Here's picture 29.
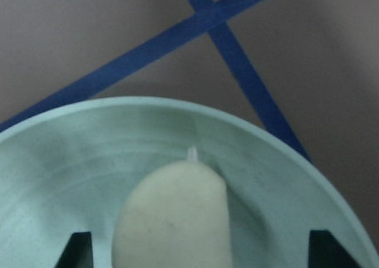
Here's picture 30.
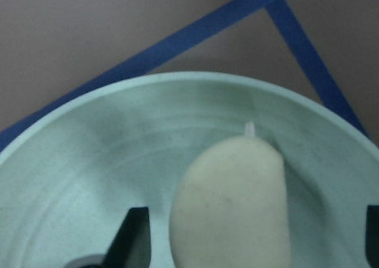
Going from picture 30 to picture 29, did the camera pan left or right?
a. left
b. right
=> b.
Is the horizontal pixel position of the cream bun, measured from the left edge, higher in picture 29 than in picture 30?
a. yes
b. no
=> b.
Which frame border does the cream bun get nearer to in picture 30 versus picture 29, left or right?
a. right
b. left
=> a.
